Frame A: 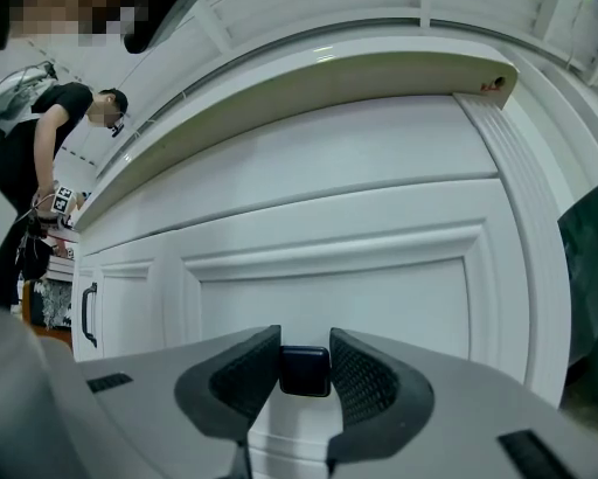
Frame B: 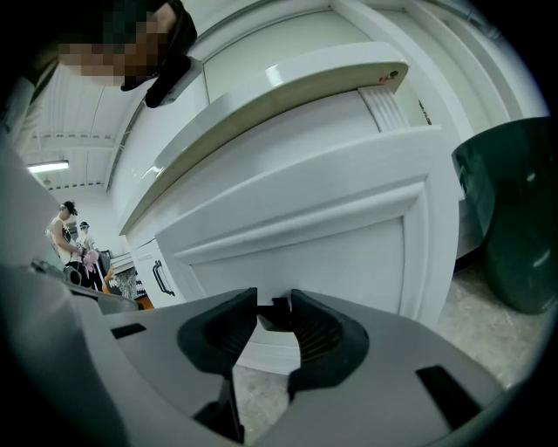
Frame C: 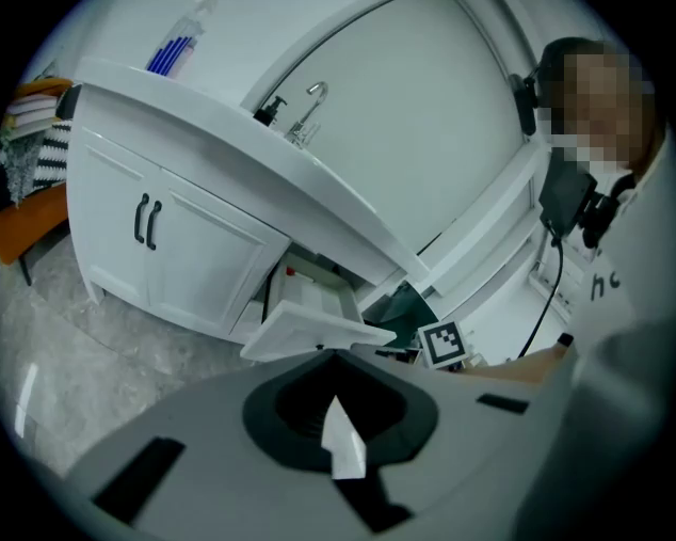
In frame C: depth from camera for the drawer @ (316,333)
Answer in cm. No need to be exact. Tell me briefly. Roughly 27cm from the viewpoint.
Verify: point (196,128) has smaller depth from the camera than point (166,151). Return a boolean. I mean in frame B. True
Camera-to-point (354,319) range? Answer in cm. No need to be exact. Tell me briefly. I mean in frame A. Maybe 9cm.
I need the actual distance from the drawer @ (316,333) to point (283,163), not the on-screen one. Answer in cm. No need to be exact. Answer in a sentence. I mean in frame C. My estimate is 27cm.
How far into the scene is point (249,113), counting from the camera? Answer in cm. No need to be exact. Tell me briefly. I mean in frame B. Looks like 14cm.
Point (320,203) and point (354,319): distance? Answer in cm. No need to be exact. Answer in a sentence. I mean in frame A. They're about 8cm apart.
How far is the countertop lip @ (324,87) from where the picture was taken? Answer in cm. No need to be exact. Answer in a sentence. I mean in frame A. I'd estimate 12cm.
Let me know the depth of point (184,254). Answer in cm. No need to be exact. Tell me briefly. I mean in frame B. Roughly 12cm.
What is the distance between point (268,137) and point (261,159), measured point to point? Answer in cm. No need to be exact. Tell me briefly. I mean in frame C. Close to 3cm.
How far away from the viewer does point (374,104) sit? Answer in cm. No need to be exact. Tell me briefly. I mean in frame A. About 13cm.
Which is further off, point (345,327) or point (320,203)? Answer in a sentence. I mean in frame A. Point (320,203) is deeper.
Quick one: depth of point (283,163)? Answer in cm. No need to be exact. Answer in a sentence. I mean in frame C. I'd say 20cm.
